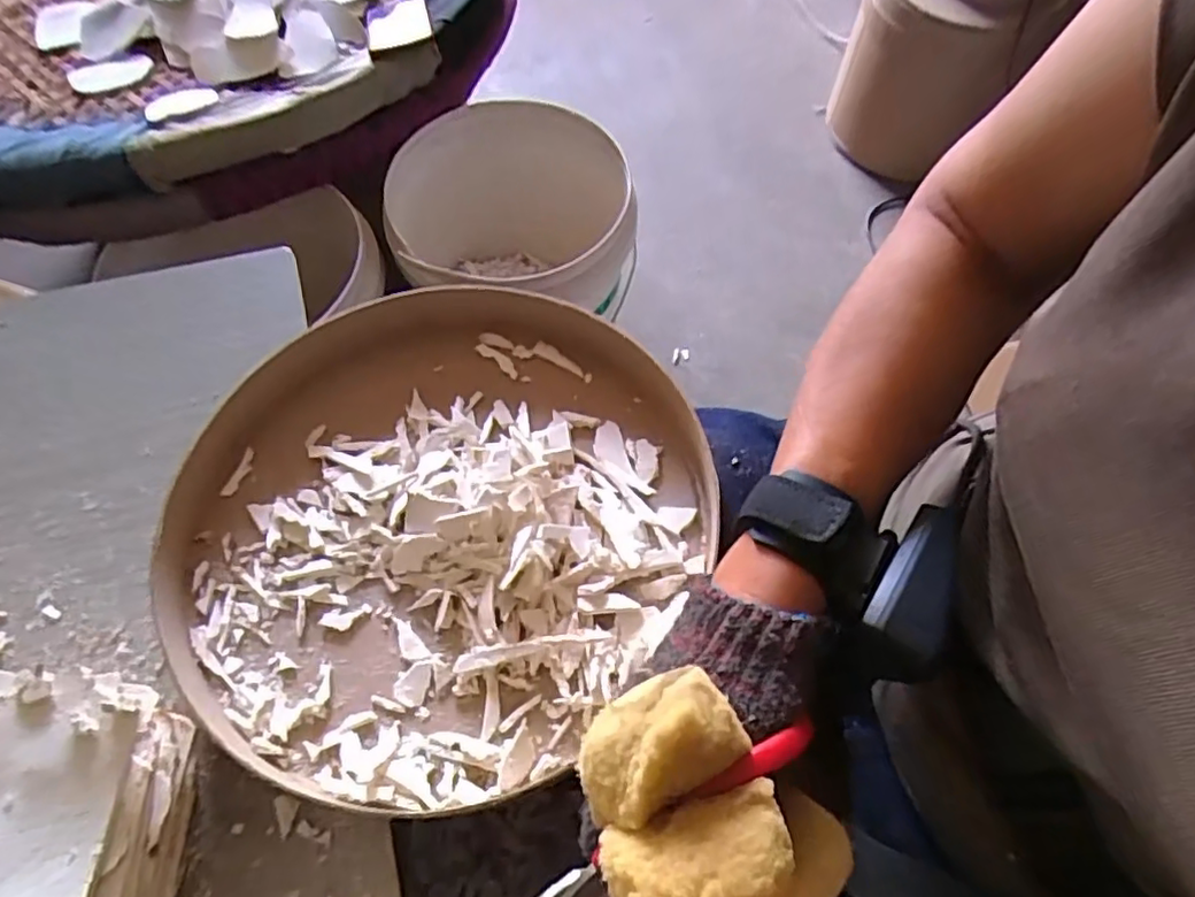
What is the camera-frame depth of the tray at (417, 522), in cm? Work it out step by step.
Edge pixels: (152, 547), (718, 547)
Actual size across the view: about 33.0 cm
Size in the image = 718 - 152 = 566 px
Focal length: about 710 px
Depth = focal length * actual size / size in the image = 710 * 33.0 / 566 = 41.4 cm
